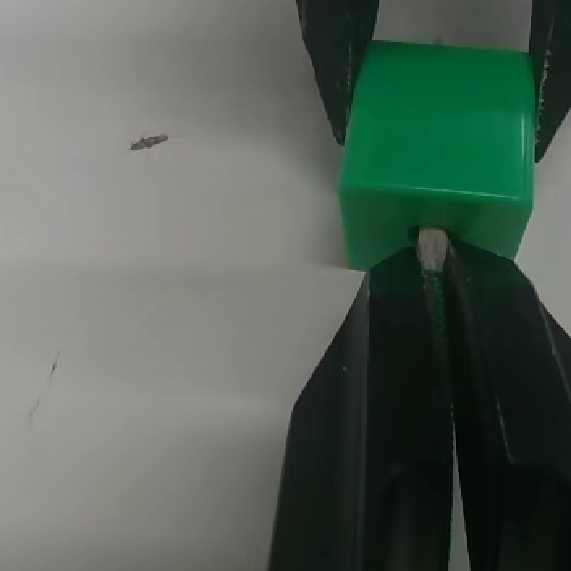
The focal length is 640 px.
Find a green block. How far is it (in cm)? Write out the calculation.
Pixel: (439, 144)
Endpoints: (344, 154), (532, 159)
Apparent size = √((532 - 344)² + (159 - 154)²) = 188 px
True size ≈ 2.8 cm
Depth = focal length × true size / apparent size = 640 × 2.8 / 188 = 9.5 cm
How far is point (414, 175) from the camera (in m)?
0.093
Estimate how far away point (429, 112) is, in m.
0.100
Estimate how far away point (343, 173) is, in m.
0.097
